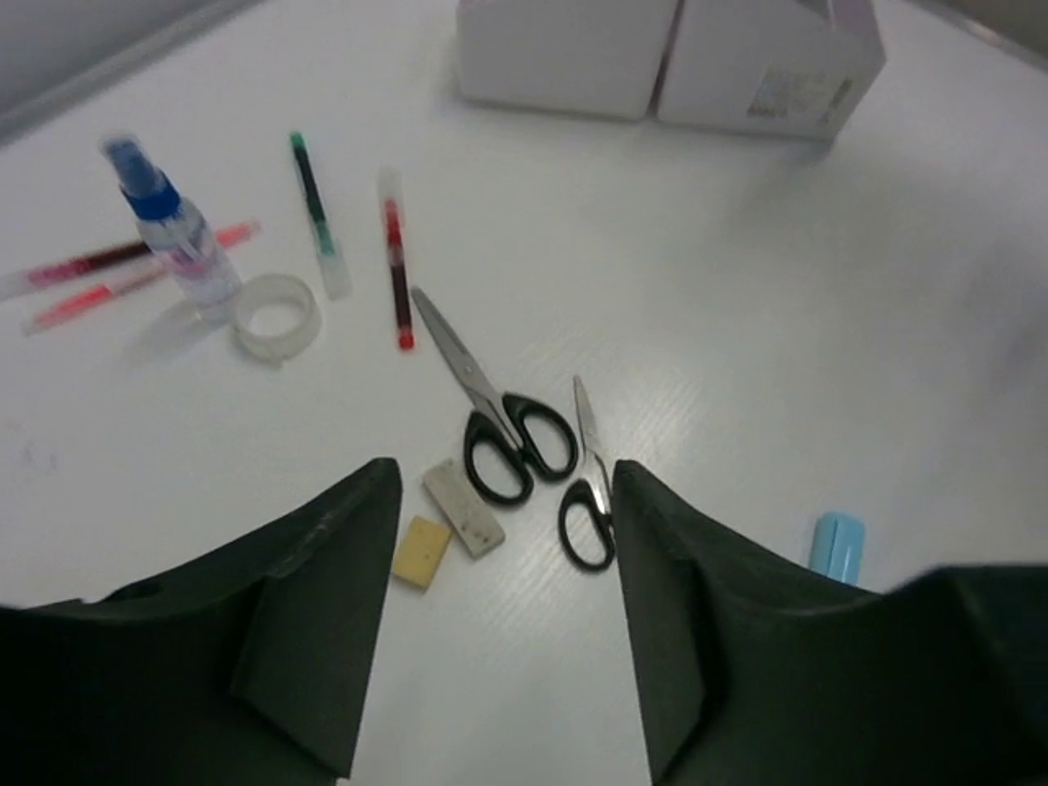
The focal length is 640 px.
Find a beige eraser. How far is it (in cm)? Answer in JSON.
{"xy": [420, 552], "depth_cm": 33.1}
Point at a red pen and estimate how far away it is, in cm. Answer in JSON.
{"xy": [390, 203], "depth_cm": 43.5}
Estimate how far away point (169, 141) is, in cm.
45.3
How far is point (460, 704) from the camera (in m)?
0.311
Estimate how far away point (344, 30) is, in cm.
51.1
